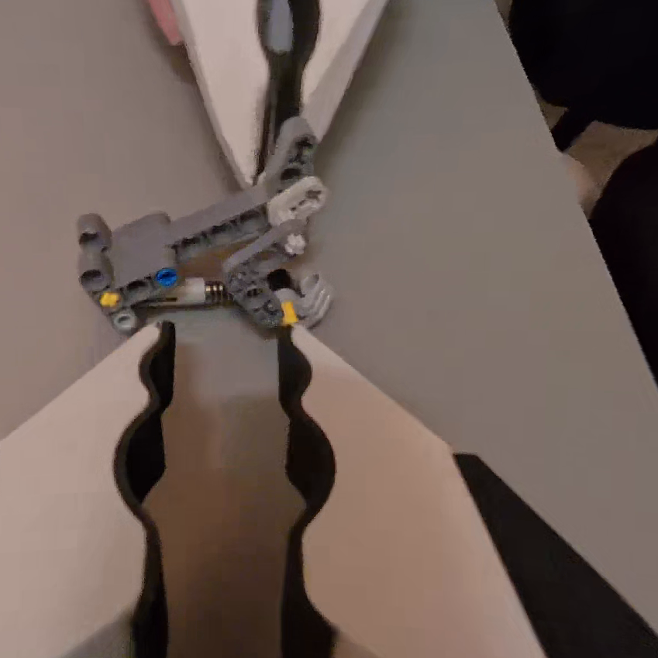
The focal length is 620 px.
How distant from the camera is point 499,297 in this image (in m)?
0.224

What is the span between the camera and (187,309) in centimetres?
18.1

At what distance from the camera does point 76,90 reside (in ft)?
0.663

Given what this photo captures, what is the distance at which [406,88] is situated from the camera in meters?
0.255
